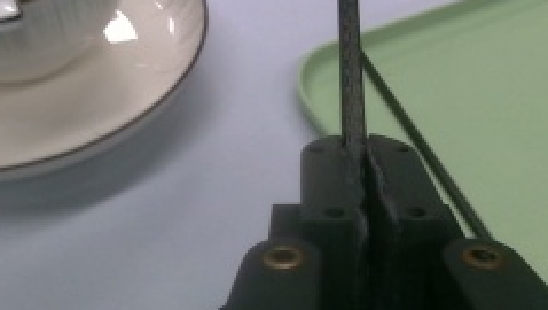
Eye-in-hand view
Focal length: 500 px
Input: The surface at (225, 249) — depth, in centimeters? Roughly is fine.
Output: 21
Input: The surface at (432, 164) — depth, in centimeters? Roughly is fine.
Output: 24
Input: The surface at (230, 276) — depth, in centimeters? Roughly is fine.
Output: 20
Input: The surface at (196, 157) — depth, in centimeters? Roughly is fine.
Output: 24
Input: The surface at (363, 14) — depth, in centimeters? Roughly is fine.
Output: 31
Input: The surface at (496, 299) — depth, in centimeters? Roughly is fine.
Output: 6
